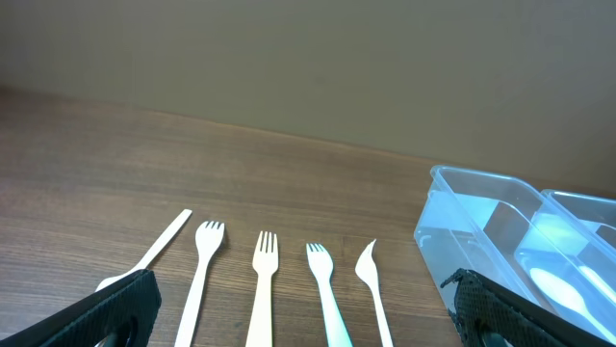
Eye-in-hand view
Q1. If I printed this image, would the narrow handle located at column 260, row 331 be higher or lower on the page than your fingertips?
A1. The narrow handle located at column 260, row 331 is lower in the image.

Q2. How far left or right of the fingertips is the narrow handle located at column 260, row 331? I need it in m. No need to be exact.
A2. 0.04 m to the left.

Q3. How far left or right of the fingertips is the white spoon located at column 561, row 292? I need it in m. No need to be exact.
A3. 0.28 m to the right.

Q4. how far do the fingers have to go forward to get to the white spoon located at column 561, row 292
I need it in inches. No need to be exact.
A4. Roughly 7 in ahead of the tips.

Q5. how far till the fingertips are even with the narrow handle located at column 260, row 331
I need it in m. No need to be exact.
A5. About 0.10 m.

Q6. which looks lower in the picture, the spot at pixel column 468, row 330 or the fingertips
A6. The spot at pixel column 468, row 330 is lower in the picture.

